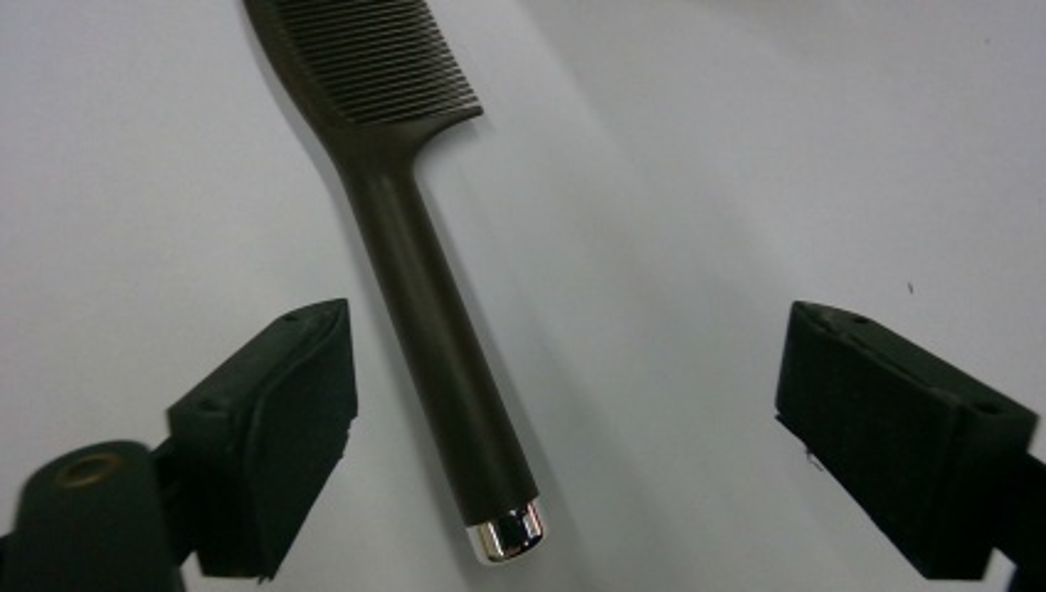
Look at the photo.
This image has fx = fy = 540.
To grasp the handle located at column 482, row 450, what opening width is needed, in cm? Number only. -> 1.8
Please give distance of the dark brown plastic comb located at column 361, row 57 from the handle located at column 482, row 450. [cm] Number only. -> 12.1
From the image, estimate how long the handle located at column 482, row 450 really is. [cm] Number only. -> 10.6
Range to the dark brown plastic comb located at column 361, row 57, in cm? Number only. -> 16.2
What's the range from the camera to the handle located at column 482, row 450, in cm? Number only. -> 13.1
